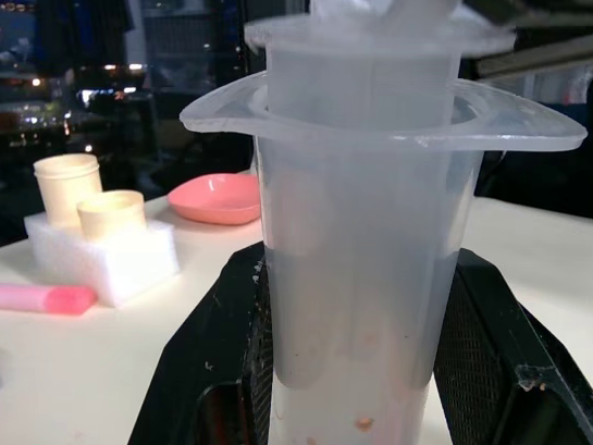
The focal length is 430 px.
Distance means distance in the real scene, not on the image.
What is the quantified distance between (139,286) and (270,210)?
0.383 meters

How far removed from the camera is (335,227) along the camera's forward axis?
0.217 ft

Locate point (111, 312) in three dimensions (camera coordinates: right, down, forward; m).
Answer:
(-0.170, 0.083, 0.398)

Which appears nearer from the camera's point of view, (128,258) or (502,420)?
(502,420)

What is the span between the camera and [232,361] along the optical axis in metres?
0.062

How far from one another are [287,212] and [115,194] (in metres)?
0.420

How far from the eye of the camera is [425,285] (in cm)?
7.2

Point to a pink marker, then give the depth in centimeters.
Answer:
(29, 296), 40.1 centimeters

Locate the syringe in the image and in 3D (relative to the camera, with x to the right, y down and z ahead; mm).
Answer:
(360,283), at (10, 10, 69)

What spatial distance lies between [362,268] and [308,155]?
0.020 metres

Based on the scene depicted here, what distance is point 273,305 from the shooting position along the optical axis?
81 millimetres

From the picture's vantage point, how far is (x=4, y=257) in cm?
50.4

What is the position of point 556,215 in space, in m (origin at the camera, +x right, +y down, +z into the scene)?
(0.428, -0.011, 0.697)

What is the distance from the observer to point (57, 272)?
0.445m

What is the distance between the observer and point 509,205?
733 mm

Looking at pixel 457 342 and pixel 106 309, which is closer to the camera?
pixel 457 342

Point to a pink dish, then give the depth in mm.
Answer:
(220, 197), 655 mm

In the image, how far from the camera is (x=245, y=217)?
56.8 centimetres

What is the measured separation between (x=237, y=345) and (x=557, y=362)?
47 mm

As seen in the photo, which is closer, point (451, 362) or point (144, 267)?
point (451, 362)
